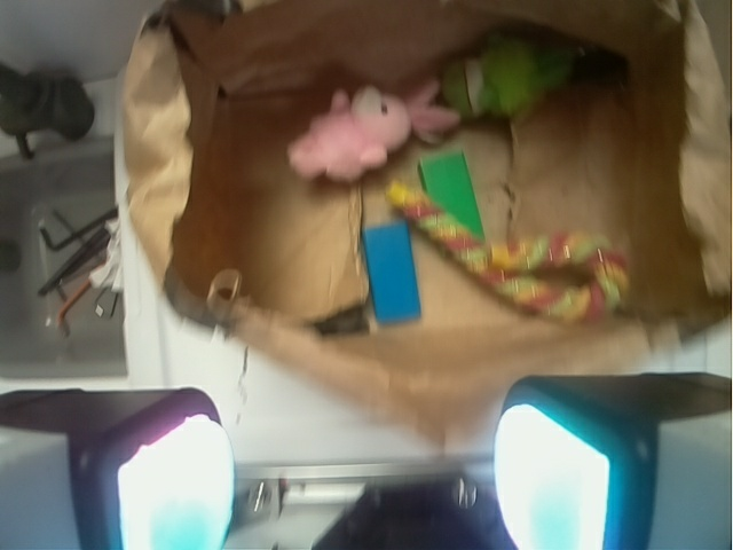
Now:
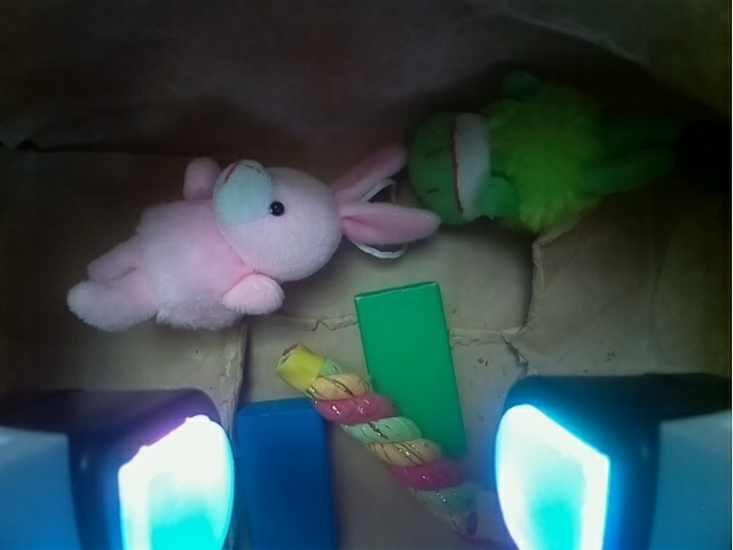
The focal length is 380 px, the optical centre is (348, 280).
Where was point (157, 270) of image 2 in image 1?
[326, 145]
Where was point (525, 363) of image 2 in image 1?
[513, 196]
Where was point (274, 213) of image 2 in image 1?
[383, 112]
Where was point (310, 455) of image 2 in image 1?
[402, 245]
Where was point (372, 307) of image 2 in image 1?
[429, 167]
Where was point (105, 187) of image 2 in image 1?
[272, 117]
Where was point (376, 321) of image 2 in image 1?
[431, 173]
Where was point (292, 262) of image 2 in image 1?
[391, 137]
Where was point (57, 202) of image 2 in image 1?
[243, 127]
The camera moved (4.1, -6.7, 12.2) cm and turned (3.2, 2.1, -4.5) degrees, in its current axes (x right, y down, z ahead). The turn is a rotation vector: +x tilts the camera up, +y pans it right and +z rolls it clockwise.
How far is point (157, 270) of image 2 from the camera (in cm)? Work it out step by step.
Same point in image 1: (326, 145)
Lens distortion: small
With the camera's turn undone = (326, 145) rotated by (-3.2, -2.1, 4.5) degrees = (322, 166)
Disparity in x = 322 - 157 = 165 px
Pixels from centre = 322 - 348 = -26 px
Depth = (focal length * move right - pixels from centre * move ahead) / disparity = (380 * 4.1 - (-26) * 12.2) / 165 = (1558 - (-317.2)) / 165 = 1875.2 / 165 = 11.4 cm
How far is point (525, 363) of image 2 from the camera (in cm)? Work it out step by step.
Same point in image 1: (513, 196)
Lens distortion: small
With the camera's turn undone = (513, 196) rotated by (-3.2, -2.1, 4.5) degrees = (500, 231)
Disparity in y = 231 - 363 = -132 px
Pixels from centre = 231 - 280 = -49 px
Depth = (focal length * move down - pixels from centre * move ahead) / disparity = (380 * (-6.7) - (-49) * 12.2) / (-132) = (-2546 - (-597.8)) / (-132) = -1948.2 / (-132) = 14.8 cm
